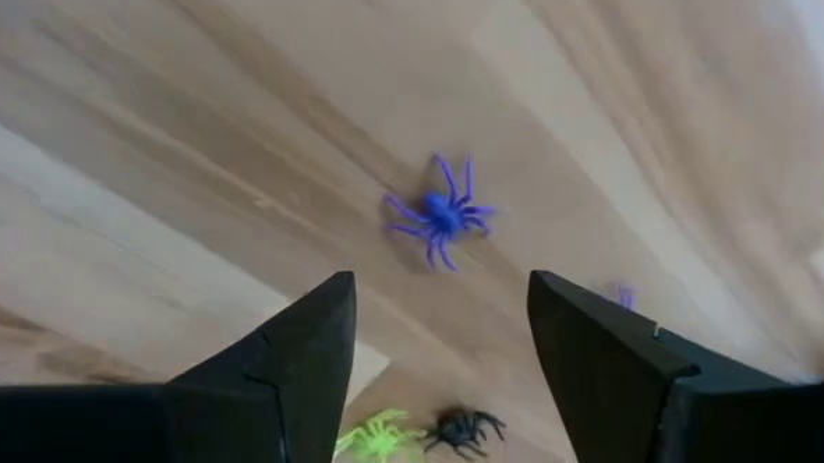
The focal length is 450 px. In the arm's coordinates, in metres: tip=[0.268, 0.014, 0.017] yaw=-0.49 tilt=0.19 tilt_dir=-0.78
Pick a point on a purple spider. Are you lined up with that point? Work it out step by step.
Purple spider: at (439, 215)
Going straight down, the gripper lands at: (421, 232)
Error right in the picture ≈ 0.005 m
Error up in the picture ≈ 0.006 m
Picture right, in the arm's axes = (cos(yaw), sin(yaw)) = (cos(-0.49), sin(-0.49)) = (0.882, -0.471)
Picture up, in the arm's axes = (-sin(yaw), cos(yaw)) = (0.471, 0.882)
Move = error right × picture right + error up × picture up = 0.005 × (0.882, -0.471) + 0.006 × (0.471, 0.882) = (0.007, 0.003) m
Target = tip + move = (0.268, 0.014) + (0.007, 0.003) = (0.275, 0.017) m
Length of the move = √(0.007² + 0.003²) = 0.008 m
Lined up (within 0.02 m)? 0.008 < 0.02, so yes
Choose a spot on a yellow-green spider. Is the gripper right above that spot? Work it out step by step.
Yellow-green spider: at (377, 439)
Going straight down, the gripper lands at: (421, 232)
Error right in the picture ≈ -0.015 m
Error up in the picture ≈ -0.084 m
Picture right, in the arm's axes = (cos(yaw), sin(yaw)) = (cos(-0.49), sin(-0.49)) = (0.882, -0.471)
Picture up, in the arm's axes = (-sin(yaw), cos(yaw)) = (0.471, 0.882)
Move = error right × picture right + error up × picture up = -0.015 × (0.882, -0.471) + (-0.084) × (0.471, 0.882) = (-0.053, -0.067) m
Target = tip + move = (0.268, 0.014) + (-0.053, -0.067) = (0.215, -0.053) m
Length of the move = √((-0.053)² + (-0.067)²) = 0.085 m
Lined up (within 0.02 m)? 0.085 ≥ 0.02, so no
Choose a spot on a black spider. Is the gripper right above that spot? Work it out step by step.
Black spider: at (463, 428)
Going straight down, the gripper lands at: (421, 232)
Error right in the picture ≈ 0.018 m
Error up in the picture ≈ -0.087 m
Picture right, in the arm's axes = (cos(yaw), sin(yaw)) = (cos(-0.49), sin(-0.49)) = (0.882, -0.471)
Picture up, in the arm's axes = (-sin(yaw), cos(yaw)) = (0.471, 0.882)
Move = error right × picture right + error up × picture up = 0.018 × (0.882, -0.471) + (-0.087) × (0.471, 0.882) = (-0.025, -0.085) m
Target = tip + move = (0.268, 0.014) + (-0.025, -0.085) = (0.243, -0.071) m
Length of the move = √((-0.025)² + (-0.085)²) = 0.089 m
Lined up (within 0.02 m)? 0.089 ≥ 0.02, so no
